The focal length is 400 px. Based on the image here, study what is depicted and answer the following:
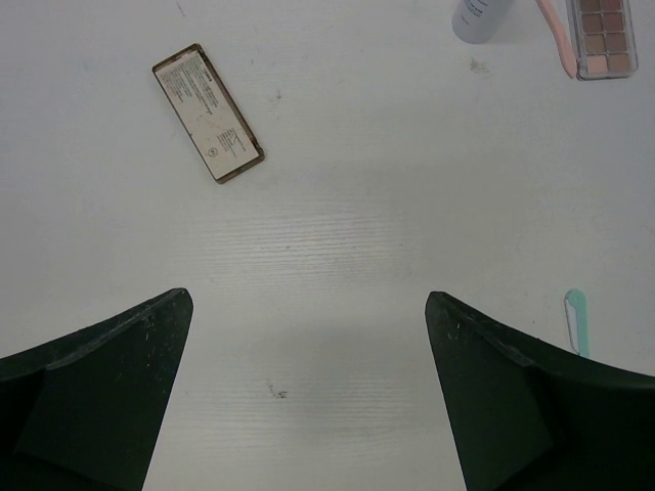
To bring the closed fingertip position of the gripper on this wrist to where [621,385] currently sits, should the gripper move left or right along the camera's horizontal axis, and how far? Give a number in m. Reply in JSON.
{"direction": "right", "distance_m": 0.050}

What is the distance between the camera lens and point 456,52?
1.252 feet

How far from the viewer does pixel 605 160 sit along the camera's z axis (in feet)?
1.212

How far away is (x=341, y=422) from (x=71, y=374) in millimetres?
302

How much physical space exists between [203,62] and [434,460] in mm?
415

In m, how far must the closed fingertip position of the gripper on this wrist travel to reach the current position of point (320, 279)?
0.211

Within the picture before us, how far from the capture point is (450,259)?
0.361 m

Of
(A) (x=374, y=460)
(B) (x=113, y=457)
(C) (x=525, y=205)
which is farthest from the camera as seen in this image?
(C) (x=525, y=205)

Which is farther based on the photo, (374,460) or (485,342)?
(374,460)

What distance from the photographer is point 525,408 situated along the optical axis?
0.078 m

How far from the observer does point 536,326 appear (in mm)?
354

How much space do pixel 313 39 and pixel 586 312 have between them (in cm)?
35.9

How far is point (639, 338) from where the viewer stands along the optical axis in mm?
352

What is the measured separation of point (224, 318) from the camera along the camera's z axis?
35.7 cm

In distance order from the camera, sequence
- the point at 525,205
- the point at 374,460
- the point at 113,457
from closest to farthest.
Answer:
1. the point at 113,457
2. the point at 374,460
3. the point at 525,205

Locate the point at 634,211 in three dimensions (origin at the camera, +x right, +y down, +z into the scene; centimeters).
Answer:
(28.6, -3.7, 36.4)

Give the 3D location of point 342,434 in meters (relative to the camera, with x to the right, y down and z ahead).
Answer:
(0.016, 0.159, 0.346)

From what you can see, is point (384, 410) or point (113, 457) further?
point (384, 410)

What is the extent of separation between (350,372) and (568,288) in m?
0.210

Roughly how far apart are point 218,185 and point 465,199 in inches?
8.96

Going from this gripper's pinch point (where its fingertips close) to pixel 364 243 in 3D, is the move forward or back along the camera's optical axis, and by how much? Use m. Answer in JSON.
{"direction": "forward", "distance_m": 0.214}

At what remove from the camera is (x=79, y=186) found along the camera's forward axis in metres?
0.371

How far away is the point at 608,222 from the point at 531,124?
0.376 feet

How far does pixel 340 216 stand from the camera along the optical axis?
0.366 m

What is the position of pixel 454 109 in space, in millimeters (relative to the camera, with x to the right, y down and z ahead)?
(124, -134, 376)

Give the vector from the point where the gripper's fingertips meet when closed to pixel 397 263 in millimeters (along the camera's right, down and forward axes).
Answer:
(72, -6, 212)

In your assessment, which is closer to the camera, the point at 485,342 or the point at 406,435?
the point at 485,342
